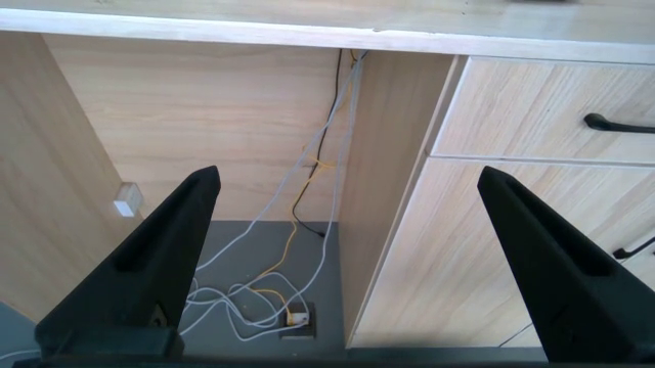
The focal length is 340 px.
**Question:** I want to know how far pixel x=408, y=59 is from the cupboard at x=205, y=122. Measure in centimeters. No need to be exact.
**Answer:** 69 centimeters.

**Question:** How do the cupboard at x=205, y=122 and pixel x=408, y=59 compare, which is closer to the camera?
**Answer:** Pixel x=408, y=59.

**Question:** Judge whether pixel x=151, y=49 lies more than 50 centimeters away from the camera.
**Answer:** Yes.

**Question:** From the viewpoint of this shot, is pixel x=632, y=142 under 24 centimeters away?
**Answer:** No.

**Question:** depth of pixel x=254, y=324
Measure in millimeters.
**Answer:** 1080 millimeters.

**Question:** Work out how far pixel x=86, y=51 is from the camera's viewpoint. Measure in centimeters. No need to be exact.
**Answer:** 83 centimeters.

